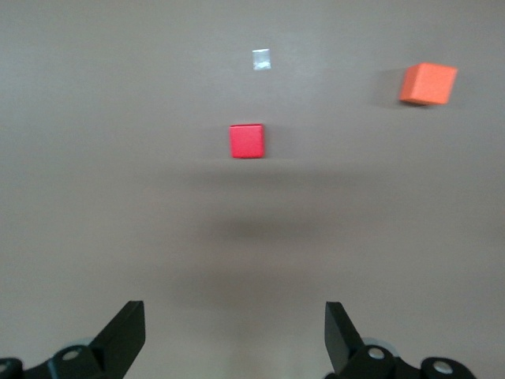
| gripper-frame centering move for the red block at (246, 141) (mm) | 3 left, 113 up |
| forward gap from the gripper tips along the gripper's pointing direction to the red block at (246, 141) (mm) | 313 |
